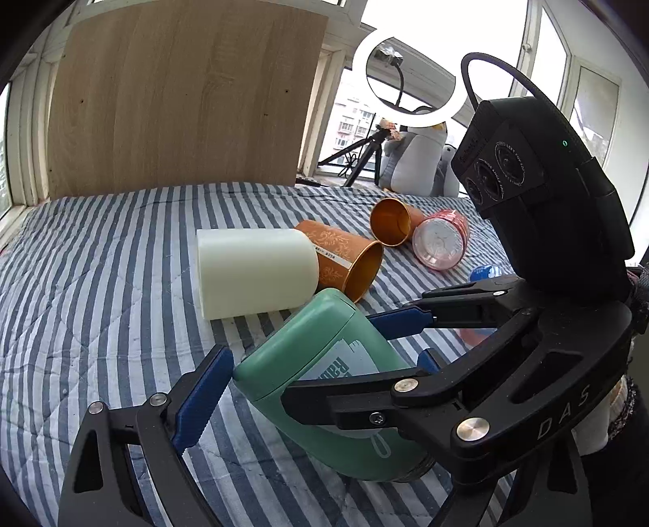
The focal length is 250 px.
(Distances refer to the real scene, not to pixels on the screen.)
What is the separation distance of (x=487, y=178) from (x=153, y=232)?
1.140 ft

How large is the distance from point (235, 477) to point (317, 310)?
0.394 feet

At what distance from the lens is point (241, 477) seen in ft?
0.360

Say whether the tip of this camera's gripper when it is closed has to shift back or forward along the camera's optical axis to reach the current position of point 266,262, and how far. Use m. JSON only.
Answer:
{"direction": "forward", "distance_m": 0.054}

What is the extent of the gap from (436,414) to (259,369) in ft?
0.235

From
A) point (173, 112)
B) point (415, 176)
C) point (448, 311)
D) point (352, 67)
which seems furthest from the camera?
point (415, 176)

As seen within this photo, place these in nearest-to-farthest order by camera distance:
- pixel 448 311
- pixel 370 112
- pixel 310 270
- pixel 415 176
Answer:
pixel 448 311, pixel 310 270, pixel 370 112, pixel 415 176

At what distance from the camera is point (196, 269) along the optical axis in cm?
24.1

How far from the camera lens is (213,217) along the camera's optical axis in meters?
0.320

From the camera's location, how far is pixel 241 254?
0.175 m

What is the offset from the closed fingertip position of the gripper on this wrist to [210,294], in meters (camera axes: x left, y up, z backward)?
(0.082, 0.022, -0.034)

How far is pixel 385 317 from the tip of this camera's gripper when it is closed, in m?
0.043

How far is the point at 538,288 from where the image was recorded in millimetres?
85

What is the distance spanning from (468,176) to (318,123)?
51.2 centimetres

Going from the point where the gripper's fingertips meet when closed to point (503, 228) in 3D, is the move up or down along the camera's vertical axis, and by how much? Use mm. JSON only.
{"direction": "up", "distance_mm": 58}

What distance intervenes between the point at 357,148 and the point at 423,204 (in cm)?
22.7

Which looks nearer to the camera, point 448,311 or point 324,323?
point 324,323

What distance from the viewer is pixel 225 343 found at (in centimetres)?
18.6

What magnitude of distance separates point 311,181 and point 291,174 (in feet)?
0.238

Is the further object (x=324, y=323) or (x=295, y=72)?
(x=295, y=72)

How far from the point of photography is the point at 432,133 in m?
0.570

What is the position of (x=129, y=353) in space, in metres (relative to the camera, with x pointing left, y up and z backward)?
(0.156, -0.061, -0.146)

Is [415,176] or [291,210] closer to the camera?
[291,210]

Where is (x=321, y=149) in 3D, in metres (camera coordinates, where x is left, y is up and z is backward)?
(0.011, 0.326, -0.583)

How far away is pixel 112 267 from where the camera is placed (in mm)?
203

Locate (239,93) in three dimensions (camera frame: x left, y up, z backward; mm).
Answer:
(158, 336, -348)

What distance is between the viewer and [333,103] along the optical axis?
0.498 metres
